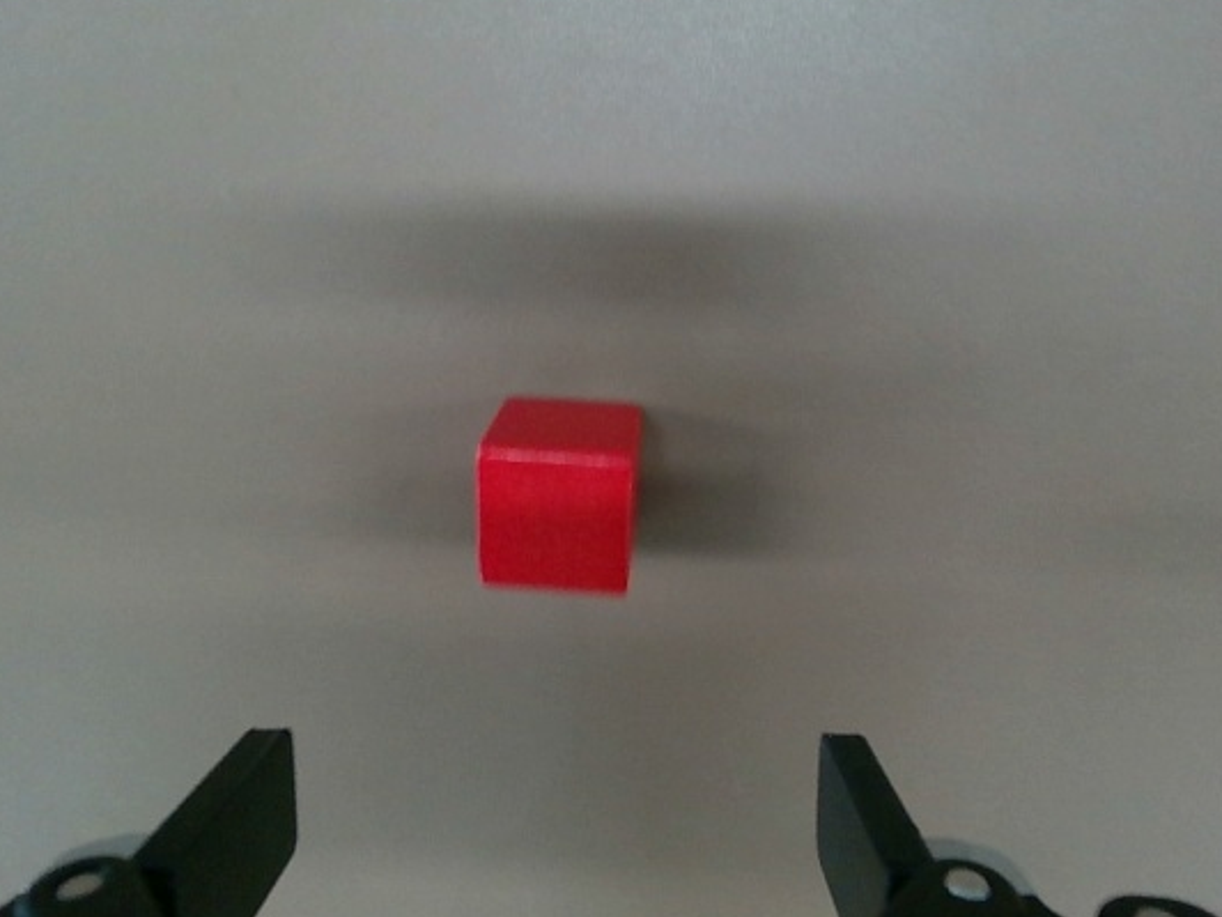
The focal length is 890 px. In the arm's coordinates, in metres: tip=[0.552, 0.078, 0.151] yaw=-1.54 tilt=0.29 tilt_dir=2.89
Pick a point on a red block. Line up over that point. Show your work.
Red block: pixel (559, 495)
Spot straight below the gripper: (610, 494)
Gap right in the picture ~ -0.015 m
Gap up in the picture ~ -0.002 m
Picture right, in the arm's axes = (cos(yaw), sin(yaw)) = (cos(-1.54), sin(-1.54)) = (0.031, -1.000)
Picture up, in the arm's axes = (-sin(yaw), cos(yaw)) = (1.000, 0.031)
Move = gap right * picture right + gap up * picture up = -0.015 * (0.031, -1.000) + (-0.002) * (1.000, 0.031) = (-0.002, 0.015) m
Goal = tip + move = (0.552, 0.078) + (-0.002, 0.015) = (0.550, 0.093) m
Distance to move = sqrt((-0.002)**2 + 0.015**2) = 0.015 m
Lined up to begin with (within 0.02 m)? 0.015 < 0.02, so yes
